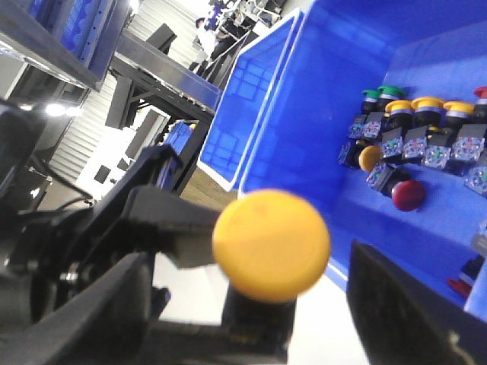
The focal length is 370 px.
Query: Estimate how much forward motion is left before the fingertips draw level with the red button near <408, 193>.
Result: approximately 293 mm
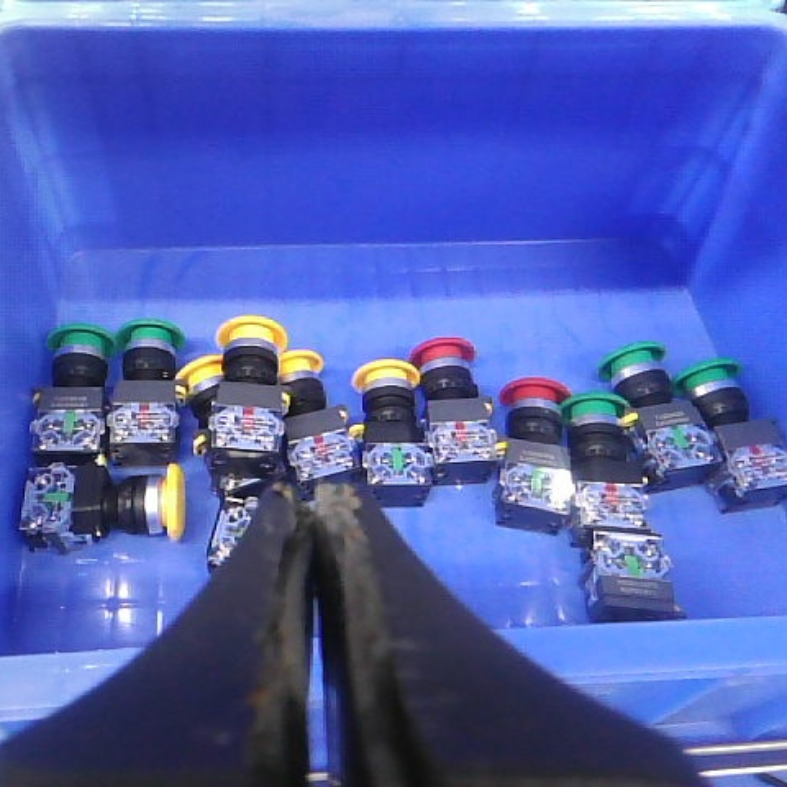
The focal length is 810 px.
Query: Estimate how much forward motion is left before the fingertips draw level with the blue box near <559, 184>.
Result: approximately 403 mm
